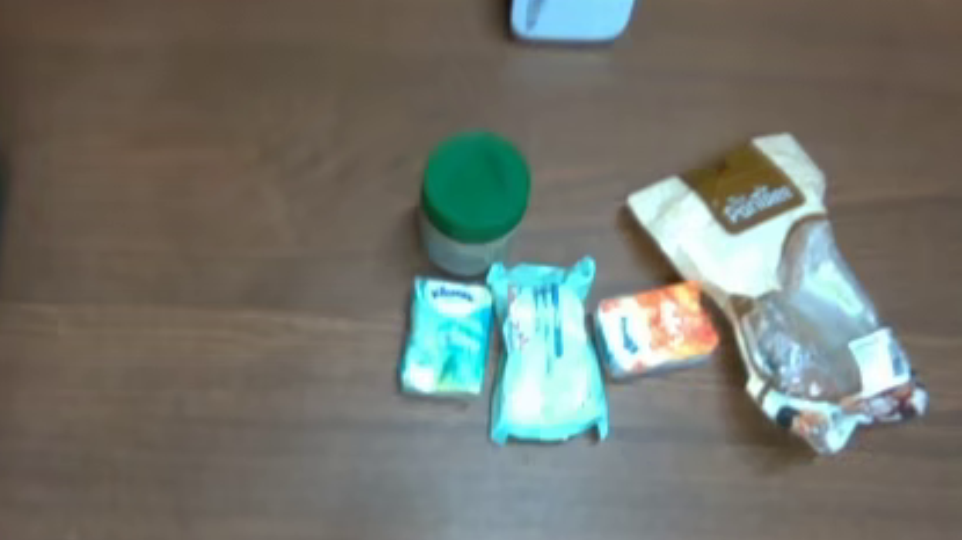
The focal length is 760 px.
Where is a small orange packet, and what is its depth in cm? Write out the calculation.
Pixel: (654, 325)
Edge pixels: (601, 342), (710, 319)
Span in the image = √((710 − 601)² + (342 − 319)²) = 111 px
Real span ≈ 7.7 cm
Depth = focal length × real span / span in the image = 760 × 7.7 / 111 = 52.7 cm
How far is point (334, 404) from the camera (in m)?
0.494
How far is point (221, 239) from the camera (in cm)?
51.1
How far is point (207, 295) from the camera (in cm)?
50.1
